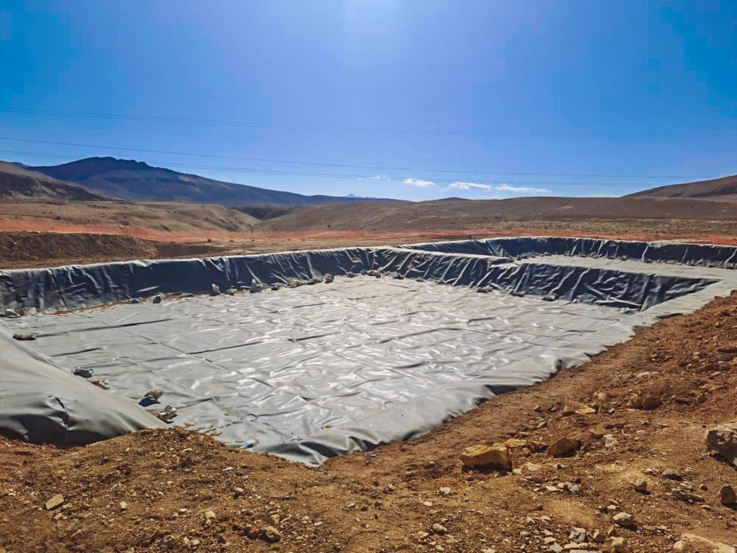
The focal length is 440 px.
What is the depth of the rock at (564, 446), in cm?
327.9
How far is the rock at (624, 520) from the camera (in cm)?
214.5
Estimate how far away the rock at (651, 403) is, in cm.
400.0
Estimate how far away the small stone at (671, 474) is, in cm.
254.7
